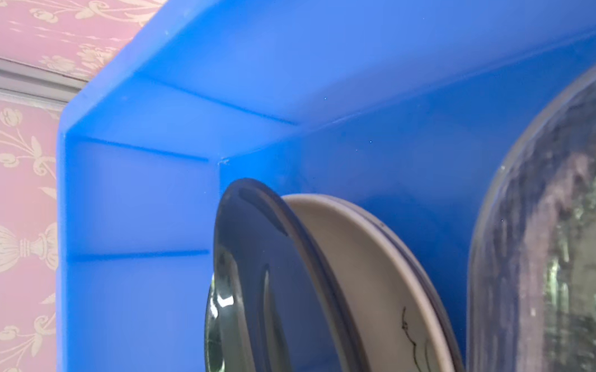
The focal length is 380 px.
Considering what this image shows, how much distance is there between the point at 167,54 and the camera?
137mm

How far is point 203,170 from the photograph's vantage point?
269mm

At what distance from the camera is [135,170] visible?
23.9 cm

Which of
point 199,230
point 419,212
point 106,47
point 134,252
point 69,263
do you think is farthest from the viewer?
point 106,47

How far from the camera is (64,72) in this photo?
1.865 ft

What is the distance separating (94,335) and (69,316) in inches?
0.64

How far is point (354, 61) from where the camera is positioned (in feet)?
0.461

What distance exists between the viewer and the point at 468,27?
0.391ft

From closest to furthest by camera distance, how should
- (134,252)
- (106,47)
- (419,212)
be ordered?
(419,212) → (134,252) → (106,47)

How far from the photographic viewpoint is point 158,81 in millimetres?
156

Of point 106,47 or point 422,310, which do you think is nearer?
point 422,310

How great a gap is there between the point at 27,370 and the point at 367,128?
587 millimetres

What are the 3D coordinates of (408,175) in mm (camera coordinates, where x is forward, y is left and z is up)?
(164, -49, 4)

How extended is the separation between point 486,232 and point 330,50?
0.076m

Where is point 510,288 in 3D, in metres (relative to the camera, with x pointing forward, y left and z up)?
(0.103, -0.062, -0.028)

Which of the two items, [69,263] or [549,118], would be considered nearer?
[549,118]

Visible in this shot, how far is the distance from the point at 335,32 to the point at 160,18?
0.057 metres

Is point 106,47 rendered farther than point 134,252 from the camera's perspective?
Yes

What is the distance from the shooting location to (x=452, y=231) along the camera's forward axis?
147mm

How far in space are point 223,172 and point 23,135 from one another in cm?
43.3

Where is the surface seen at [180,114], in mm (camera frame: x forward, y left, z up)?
(191, 56, 31)

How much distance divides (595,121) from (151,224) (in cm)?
22.6

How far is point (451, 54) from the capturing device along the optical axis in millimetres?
133
